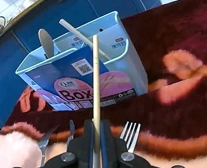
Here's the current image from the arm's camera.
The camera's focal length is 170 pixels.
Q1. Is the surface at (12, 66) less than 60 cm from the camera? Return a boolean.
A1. False

